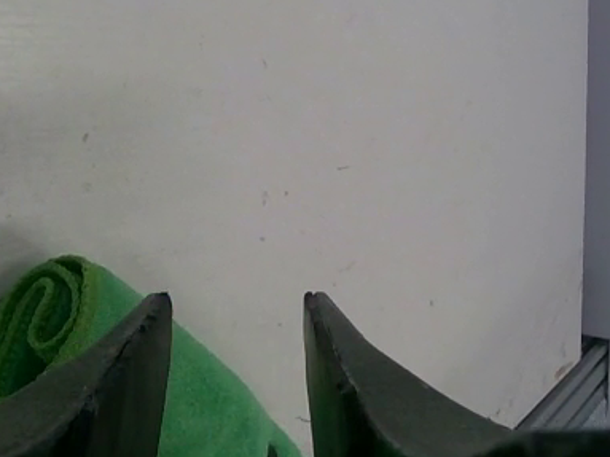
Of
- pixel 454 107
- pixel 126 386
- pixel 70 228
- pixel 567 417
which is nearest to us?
pixel 126 386

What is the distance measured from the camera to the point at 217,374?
23.8cm

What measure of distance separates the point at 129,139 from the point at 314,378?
16.1 cm

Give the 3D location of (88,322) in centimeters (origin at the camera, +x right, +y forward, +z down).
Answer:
(-6.6, 18.8, 2.9)

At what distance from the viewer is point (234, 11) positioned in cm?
27.9

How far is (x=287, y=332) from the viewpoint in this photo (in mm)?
333

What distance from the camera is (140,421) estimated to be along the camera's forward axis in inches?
4.17

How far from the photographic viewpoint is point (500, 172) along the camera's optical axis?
19.85 inches

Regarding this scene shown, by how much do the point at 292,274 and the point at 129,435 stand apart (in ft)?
0.769

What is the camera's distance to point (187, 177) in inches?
10.65

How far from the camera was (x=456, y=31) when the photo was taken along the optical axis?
427 mm

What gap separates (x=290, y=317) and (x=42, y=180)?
0.515 feet

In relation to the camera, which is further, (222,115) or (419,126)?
(419,126)

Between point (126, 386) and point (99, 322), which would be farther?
point (99, 322)

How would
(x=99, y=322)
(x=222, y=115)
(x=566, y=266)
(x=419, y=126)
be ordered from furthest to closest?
(x=566, y=266)
(x=419, y=126)
(x=222, y=115)
(x=99, y=322)

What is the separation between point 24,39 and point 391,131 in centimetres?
23.0

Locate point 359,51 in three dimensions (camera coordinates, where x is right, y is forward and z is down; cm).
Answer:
(3.1, 35.0, -10.0)

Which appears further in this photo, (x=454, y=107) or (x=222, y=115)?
(x=454, y=107)

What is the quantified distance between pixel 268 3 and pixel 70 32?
0.106m

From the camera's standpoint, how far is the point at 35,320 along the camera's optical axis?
0.631 feet

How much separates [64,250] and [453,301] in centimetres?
31.3

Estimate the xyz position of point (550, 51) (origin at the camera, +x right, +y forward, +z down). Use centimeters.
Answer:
(21.7, 55.2, -15.7)

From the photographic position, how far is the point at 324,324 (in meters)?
0.120
